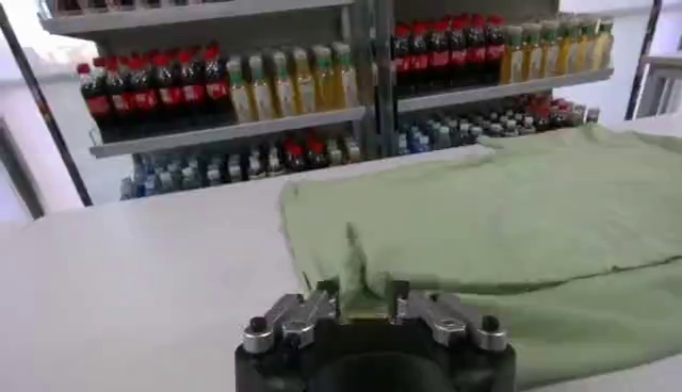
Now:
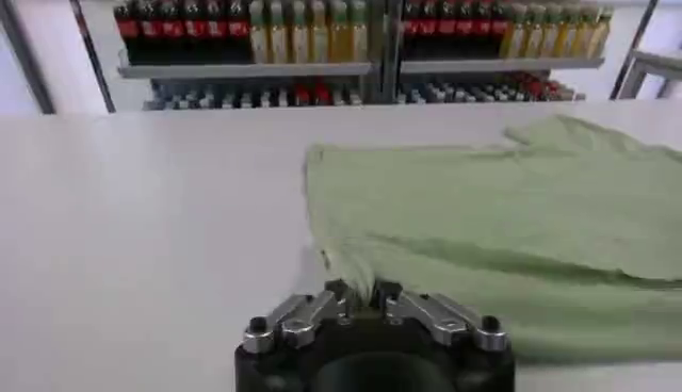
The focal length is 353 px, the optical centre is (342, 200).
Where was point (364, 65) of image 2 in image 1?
[358, 109]
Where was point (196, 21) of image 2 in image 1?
[171, 88]
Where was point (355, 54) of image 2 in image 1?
[346, 100]
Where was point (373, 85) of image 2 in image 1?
[369, 129]
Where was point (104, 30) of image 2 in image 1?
[81, 109]
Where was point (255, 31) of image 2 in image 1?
[235, 90]
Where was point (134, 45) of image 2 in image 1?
[107, 122]
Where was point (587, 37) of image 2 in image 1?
[590, 50]
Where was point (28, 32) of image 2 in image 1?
[4, 122]
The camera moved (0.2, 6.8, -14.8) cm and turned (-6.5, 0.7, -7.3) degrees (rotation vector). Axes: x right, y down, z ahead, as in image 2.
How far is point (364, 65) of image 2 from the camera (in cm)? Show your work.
Same point in image 1: (358, 109)
Lens distortion: small
Corrected for the turn = (358, 109) rotated by (6.5, -0.7, 7.3) degrees = (369, 68)
Parallax in x = 369 - 364 = 5 px, too small to triangulate
Depth: about 130.2 cm
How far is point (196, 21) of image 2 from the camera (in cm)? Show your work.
Same point in image 1: (171, 88)
Lens distortion: small
Corrected for the turn = (171, 88) rotated by (6.5, -0.7, 7.3) degrees = (176, 19)
Parallax in x = 176 - 196 = -20 px
Pixels from centre = 176 - 342 = -166 px
Depth = (focal length * move right - pixels from centre * move ahead) / parallax = (353 * 0.2 - (-166) * (-14.8)) / (-20) = (70.6 - 2456.8) / (-20) = -2386.2 / (-20) = 119.3 cm
